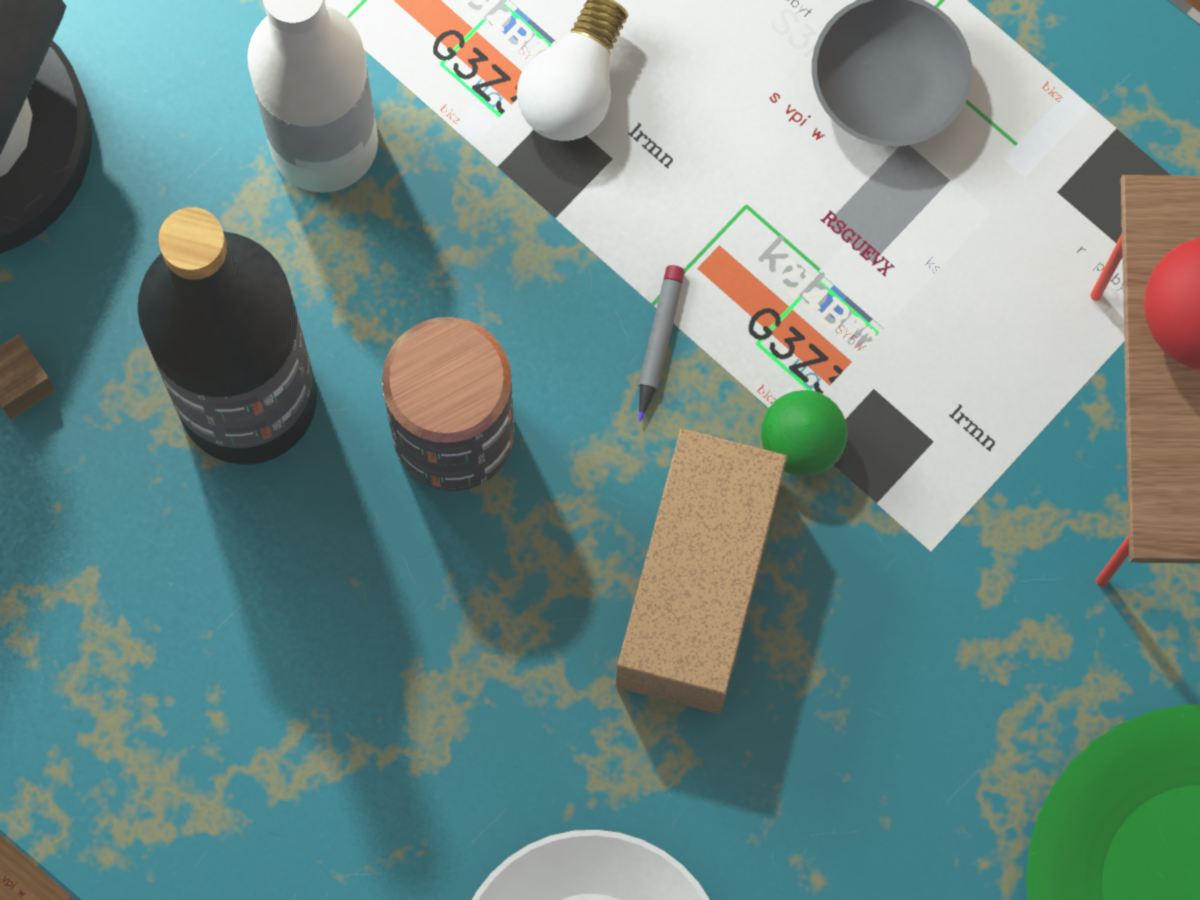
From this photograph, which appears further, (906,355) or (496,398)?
(906,355)

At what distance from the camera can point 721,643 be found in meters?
1.869

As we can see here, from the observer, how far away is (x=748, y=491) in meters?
1.887

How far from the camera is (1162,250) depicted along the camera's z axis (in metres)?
1.827

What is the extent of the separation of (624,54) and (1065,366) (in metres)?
0.299

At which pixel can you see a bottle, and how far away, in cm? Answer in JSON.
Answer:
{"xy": [313, 94], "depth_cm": 184.6}

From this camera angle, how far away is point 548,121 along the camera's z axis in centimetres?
196.2

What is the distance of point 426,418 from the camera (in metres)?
1.838

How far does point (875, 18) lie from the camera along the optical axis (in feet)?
6.572

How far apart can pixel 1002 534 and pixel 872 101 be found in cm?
25.2

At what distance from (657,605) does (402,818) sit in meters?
0.181

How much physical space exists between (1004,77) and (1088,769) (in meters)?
0.390

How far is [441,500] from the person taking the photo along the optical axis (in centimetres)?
195.3

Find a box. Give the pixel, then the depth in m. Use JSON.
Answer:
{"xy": [700, 571], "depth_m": 1.877}

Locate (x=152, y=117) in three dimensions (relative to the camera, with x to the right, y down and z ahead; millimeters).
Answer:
(-247, -184, 2001)

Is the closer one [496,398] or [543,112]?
[496,398]

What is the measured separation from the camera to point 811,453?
6.297ft

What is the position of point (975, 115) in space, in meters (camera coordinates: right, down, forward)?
(0.208, -0.185, 2.006)
